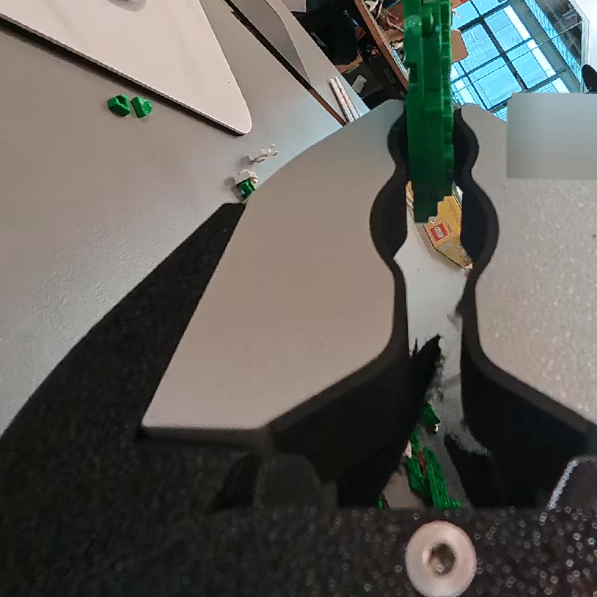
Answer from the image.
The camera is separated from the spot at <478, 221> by 10 cm.
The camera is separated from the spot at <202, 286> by 9 cm.
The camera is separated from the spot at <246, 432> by 7 cm.
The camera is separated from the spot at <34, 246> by 16 cm.
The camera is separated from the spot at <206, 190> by 25 cm.
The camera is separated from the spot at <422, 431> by 36 cm.
